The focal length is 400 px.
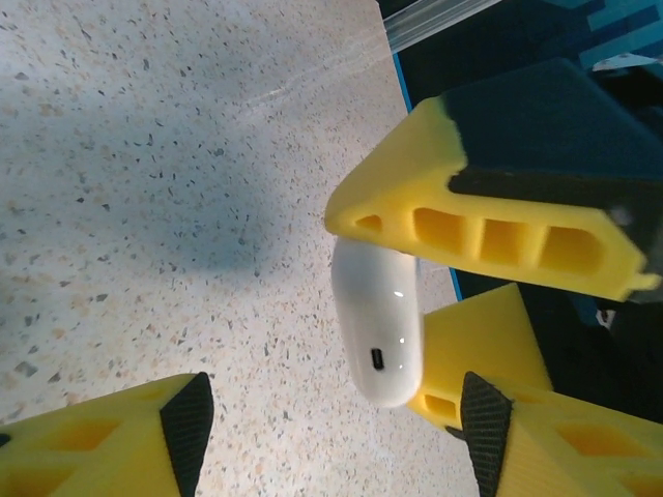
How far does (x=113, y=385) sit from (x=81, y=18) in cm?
13.1

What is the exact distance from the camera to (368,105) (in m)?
0.407

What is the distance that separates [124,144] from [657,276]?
0.160 m

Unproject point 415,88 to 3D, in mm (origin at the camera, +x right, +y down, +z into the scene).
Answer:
(130, -245, 616)

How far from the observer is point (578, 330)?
13.1 cm

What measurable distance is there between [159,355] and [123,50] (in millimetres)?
120

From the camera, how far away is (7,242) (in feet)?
0.357

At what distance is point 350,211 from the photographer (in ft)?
0.294

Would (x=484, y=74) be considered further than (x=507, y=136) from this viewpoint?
Yes

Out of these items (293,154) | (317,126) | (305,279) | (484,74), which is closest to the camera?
(305,279)

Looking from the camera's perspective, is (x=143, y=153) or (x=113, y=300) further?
(x=143, y=153)

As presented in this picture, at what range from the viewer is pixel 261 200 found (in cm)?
21.3

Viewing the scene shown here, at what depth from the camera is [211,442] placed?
0.490 ft

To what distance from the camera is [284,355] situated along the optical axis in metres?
0.198

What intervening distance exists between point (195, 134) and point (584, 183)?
162mm

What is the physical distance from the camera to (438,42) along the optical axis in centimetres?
59.2

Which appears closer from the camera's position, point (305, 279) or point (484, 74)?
point (305, 279)

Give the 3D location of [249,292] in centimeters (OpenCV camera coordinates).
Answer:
(-3.8, 2.1, 18.8)

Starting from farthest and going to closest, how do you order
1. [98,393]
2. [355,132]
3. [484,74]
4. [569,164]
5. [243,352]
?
1. [484,74]
2. [355,132]
3. [243,352]
4. [98,393]
5. [569,164]

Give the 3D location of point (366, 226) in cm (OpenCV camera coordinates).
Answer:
(0.8, -0.5, 9.0)

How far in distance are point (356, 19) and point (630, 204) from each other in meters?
0.461

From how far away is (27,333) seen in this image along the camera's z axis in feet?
0.352

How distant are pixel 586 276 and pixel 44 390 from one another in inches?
5.23
